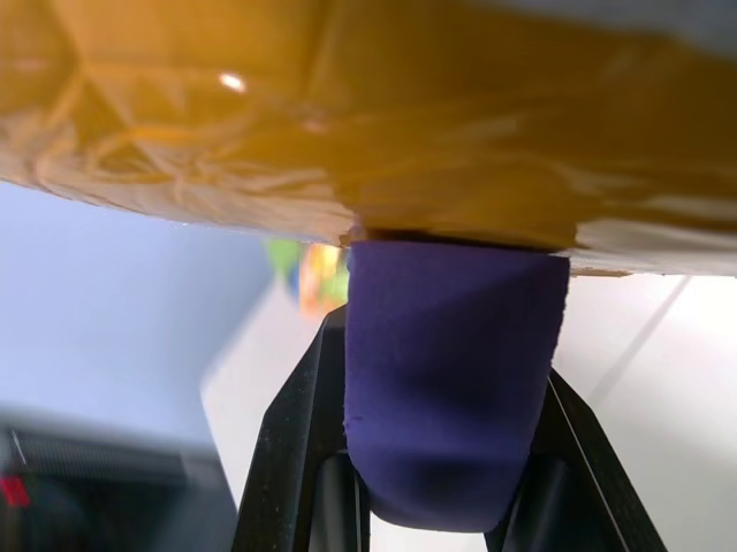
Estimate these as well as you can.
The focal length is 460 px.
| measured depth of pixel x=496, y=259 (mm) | 55 |
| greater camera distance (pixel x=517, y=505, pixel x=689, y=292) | pixel x=689, y=292 |
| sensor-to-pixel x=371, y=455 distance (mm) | 61 |
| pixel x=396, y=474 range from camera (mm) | 62 |
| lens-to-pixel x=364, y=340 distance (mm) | 57 |
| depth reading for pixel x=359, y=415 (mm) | 59 |
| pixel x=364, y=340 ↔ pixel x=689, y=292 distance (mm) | 290 |
